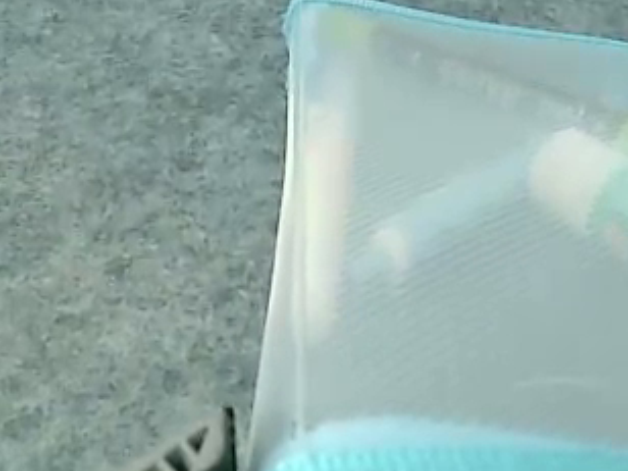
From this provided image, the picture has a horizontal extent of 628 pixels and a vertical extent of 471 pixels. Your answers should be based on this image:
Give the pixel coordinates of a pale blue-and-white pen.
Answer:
(443, 211)

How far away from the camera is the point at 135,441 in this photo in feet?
0.66

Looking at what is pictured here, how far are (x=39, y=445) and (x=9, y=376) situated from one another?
0.02 metres

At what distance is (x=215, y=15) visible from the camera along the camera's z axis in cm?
28.5

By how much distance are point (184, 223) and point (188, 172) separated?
17 mm

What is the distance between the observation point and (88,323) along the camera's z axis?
0.726ft

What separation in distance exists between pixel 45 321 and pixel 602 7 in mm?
185

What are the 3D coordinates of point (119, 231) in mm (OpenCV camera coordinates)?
(-49, -1, 237)

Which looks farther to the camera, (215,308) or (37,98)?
(37,98)

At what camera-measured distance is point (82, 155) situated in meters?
0.25

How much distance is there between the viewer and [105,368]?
214mm

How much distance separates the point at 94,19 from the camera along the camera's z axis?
0.29 metres

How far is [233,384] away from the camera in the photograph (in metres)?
0.21

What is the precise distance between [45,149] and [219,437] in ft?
0.51

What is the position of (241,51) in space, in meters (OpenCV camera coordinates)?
(-0.021, -0.053, 0.275)

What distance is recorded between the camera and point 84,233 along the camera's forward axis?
23.7cm

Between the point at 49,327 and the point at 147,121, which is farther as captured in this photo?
the point at 147,121
